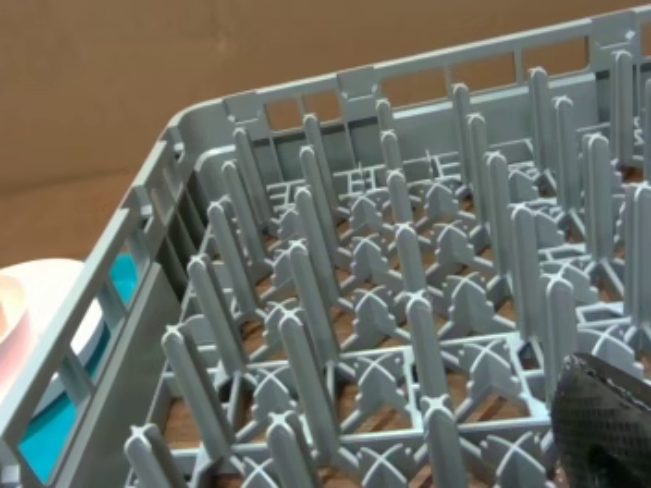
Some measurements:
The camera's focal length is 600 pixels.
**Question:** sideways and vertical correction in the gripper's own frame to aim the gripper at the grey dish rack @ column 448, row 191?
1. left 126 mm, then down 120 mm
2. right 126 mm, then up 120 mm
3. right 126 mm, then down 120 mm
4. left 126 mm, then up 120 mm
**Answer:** 3

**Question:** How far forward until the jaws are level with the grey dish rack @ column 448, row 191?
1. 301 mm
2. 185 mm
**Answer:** 1

